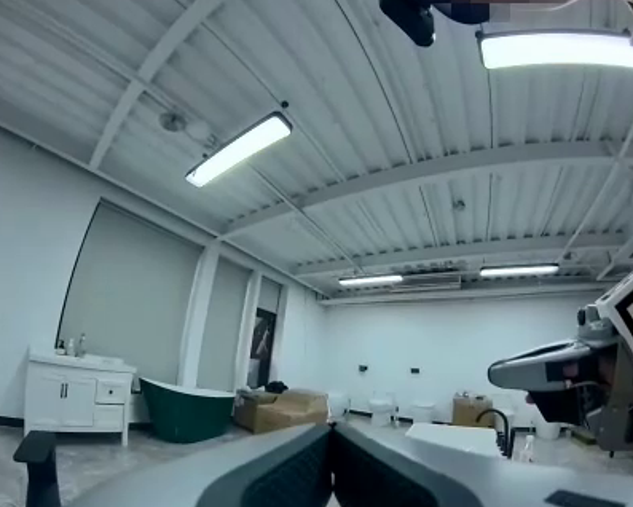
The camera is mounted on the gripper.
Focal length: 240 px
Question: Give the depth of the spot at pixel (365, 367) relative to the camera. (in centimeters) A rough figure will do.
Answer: 462 cm.

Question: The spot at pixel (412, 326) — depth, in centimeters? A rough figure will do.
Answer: 454 cm.

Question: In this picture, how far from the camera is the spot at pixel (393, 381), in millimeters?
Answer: 4234 mm.

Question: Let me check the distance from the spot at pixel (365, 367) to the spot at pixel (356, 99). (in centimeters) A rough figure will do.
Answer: 465 cm.

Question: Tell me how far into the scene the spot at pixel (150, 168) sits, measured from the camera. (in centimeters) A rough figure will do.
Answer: 247 cm.

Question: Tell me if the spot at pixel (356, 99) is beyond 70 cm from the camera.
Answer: Yes.

